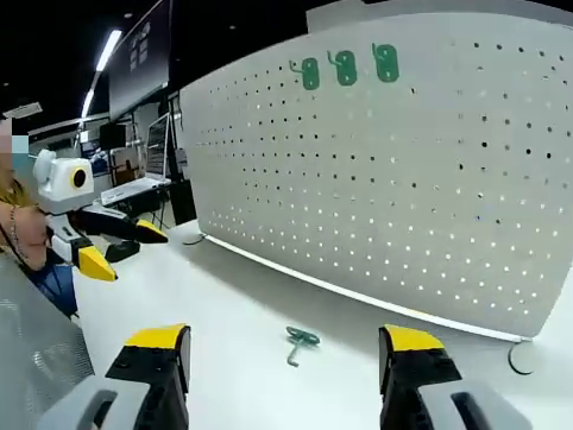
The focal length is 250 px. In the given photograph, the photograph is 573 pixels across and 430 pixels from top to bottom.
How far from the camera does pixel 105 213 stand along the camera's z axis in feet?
0.892

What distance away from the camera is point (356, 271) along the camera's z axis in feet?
1.118

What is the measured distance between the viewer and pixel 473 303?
0.232m

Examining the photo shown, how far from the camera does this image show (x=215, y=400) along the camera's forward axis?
200mm

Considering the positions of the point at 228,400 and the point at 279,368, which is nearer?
the point at 228,400

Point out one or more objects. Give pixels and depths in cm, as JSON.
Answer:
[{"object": "loose green hook assembly", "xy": [300, 337], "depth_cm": 28.0}, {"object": "white pegboard mounting plate", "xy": [420, 179], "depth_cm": 24.6}]

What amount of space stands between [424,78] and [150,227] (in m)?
0.365

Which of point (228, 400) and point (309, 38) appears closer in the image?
point (228, 400)

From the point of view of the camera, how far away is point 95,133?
450.9 centimetres

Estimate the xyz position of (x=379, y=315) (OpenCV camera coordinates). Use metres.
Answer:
(0.129, 0.138, 0.311)

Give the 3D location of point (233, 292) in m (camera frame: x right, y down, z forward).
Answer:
(-0.086, 0.128, 0.392)

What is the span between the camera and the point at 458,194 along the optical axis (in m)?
0.221

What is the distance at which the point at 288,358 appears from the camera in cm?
25.7

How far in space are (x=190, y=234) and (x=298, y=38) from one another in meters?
0.538

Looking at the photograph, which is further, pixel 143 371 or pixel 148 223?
pixel 148 223

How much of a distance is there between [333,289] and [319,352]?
127mm

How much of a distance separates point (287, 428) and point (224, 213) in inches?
16.57

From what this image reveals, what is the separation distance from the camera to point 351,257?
1.112 feet
